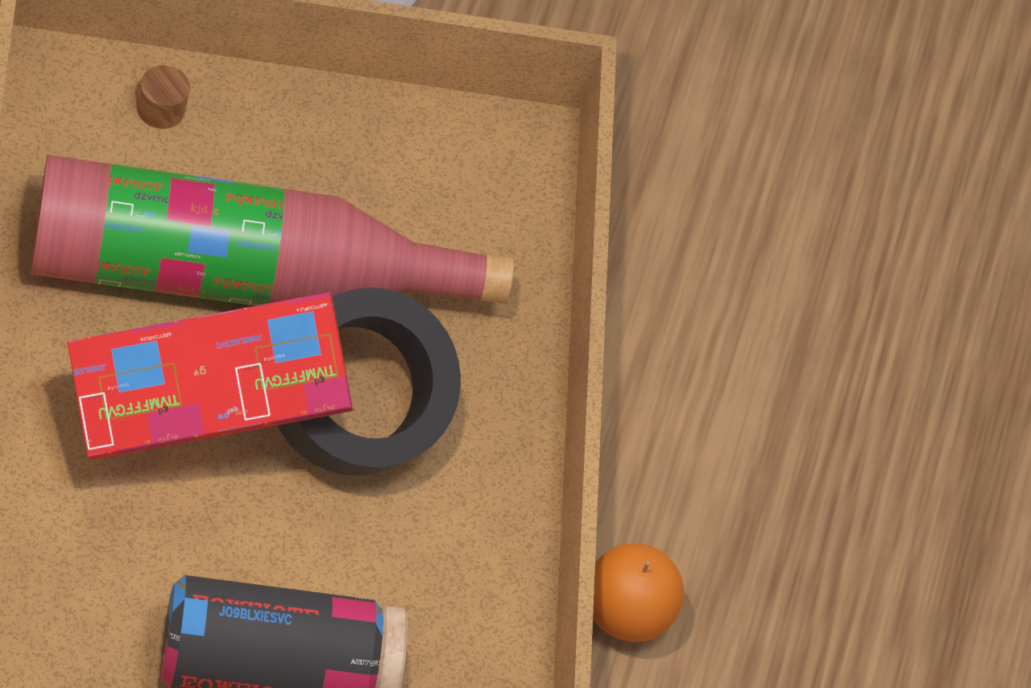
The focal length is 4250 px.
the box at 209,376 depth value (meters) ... 2.58
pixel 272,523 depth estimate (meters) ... 2.63
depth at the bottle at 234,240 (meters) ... 2.65
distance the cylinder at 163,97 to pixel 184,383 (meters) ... 0.25
